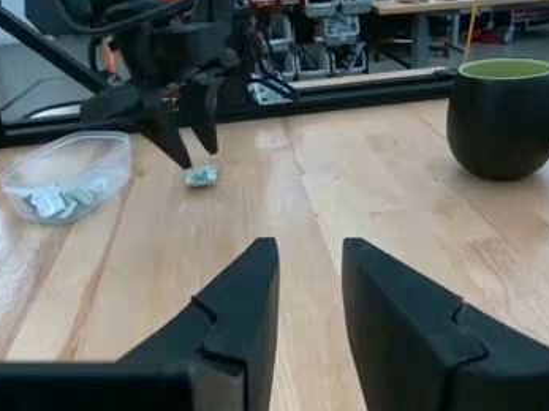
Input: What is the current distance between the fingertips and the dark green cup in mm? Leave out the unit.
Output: 418
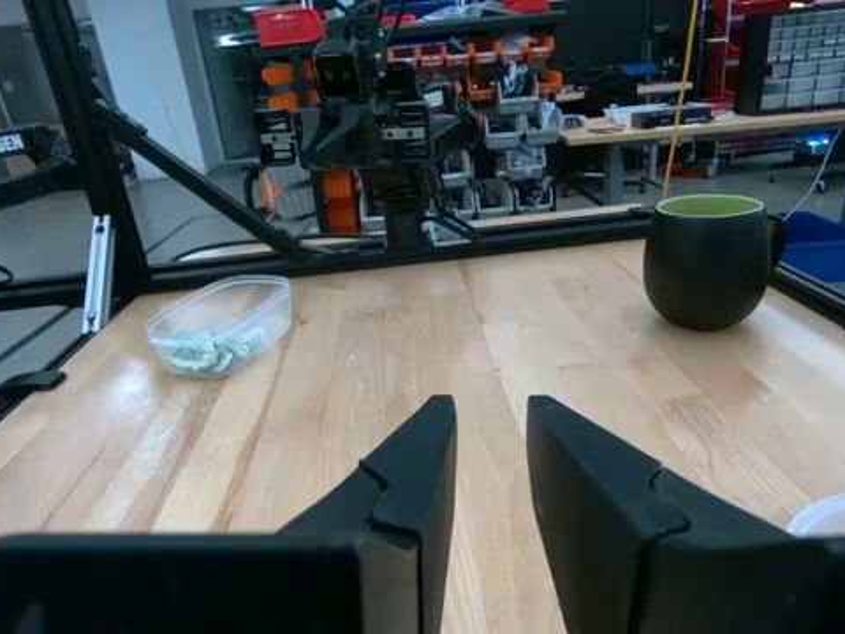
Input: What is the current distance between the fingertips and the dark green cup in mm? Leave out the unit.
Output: 418
